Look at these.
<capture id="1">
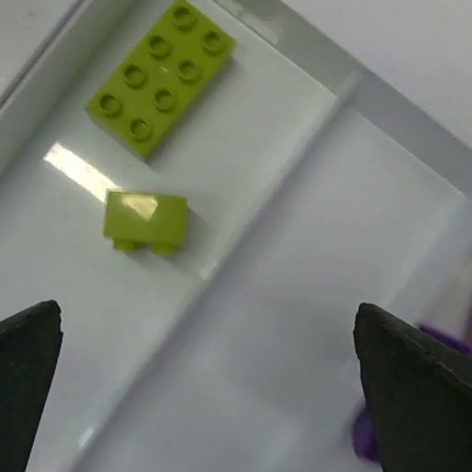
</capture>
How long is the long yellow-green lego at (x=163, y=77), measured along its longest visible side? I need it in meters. 0.064 meters.
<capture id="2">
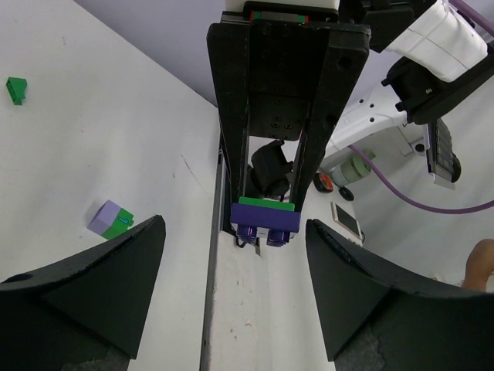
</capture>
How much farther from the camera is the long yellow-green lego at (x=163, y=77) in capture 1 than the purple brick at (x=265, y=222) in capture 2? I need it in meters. 0.079 meters.
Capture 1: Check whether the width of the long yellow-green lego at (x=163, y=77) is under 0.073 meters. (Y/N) Y.
